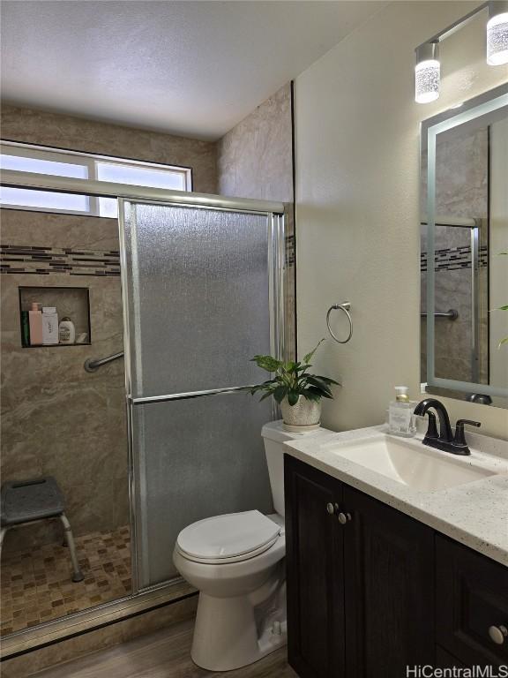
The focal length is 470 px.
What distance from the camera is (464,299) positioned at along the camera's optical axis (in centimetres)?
157

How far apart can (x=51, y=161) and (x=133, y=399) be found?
5.27ft

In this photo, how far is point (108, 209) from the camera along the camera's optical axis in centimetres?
293

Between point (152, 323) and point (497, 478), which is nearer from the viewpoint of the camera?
point (497, 478)

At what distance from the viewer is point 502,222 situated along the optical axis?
143 cm

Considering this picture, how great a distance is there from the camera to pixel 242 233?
93.4 inches

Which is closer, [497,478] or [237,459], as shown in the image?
[497,478]

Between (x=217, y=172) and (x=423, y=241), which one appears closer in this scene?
(x=423, y=241)

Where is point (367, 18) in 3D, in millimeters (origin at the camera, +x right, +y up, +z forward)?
(452, 1278, 1893)

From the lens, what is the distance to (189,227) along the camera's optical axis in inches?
86.6

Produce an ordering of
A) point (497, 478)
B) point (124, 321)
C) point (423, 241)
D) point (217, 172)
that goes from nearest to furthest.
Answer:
point (497, 478) < point (423, 241) < point (124, 321) < point (217, 172)

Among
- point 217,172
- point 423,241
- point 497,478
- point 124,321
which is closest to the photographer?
point 497,478

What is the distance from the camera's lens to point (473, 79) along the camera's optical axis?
1.50m

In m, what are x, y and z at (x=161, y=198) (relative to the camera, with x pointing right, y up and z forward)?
(-0.41, 0.62, 2.09)

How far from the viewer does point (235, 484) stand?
238cm

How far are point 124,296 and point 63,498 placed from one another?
3.97ft

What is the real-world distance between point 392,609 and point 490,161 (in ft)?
4.33

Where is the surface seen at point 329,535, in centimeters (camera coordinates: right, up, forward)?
(23, -59, 143)

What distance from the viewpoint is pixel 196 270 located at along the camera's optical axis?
223 centimetres

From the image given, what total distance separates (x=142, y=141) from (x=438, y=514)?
2.71 meters

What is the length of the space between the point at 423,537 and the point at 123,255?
1545mm

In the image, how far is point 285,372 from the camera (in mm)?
2182

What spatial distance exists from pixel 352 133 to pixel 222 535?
1756mm
